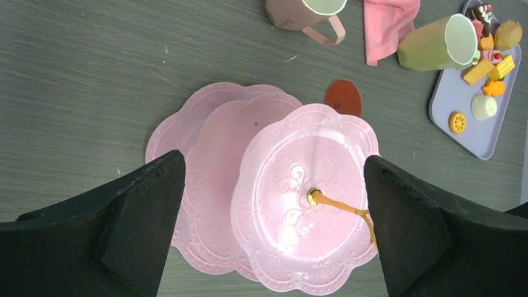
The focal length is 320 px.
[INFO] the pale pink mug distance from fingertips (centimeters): 34
